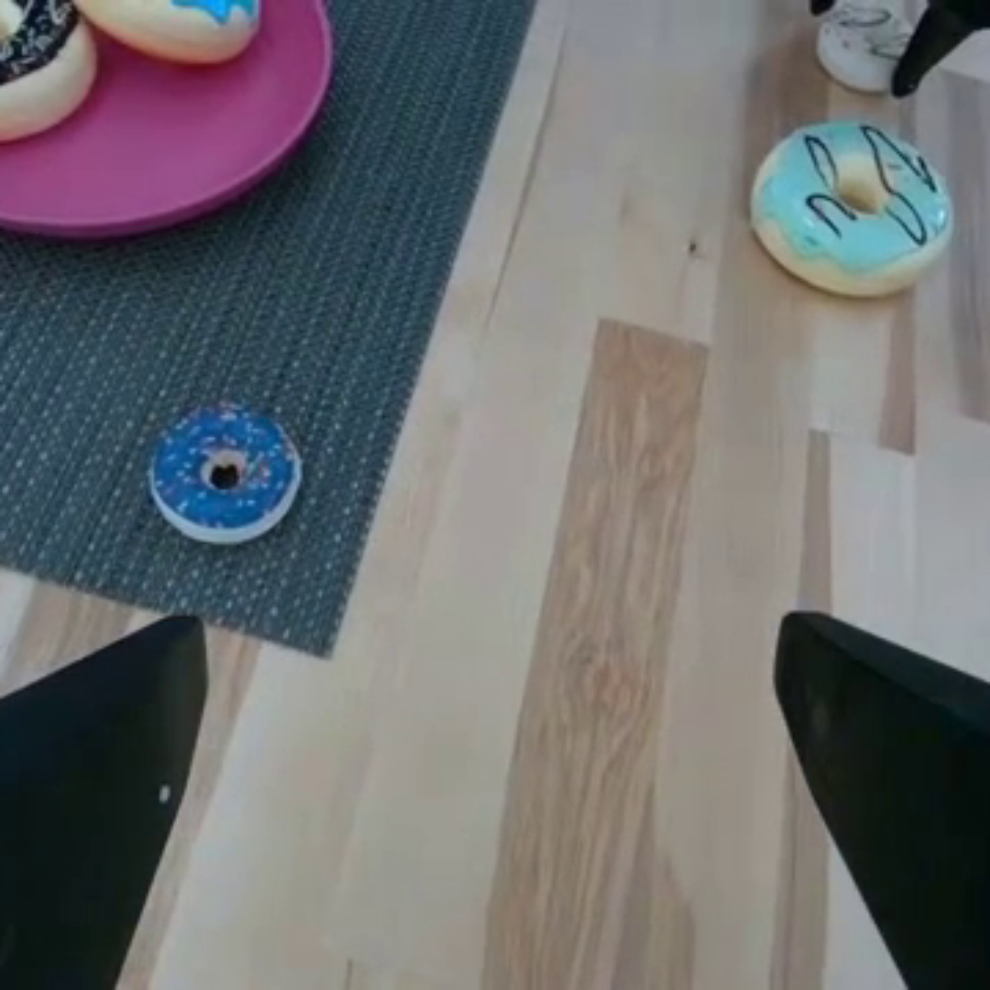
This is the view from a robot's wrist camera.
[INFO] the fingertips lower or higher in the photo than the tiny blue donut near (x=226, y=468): lower
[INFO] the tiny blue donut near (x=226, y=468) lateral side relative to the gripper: left
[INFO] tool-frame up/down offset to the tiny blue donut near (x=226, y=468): down: 3.8 centimeters
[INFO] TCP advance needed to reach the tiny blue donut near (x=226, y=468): 19.6 centimeters
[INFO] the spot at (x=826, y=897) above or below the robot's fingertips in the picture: below
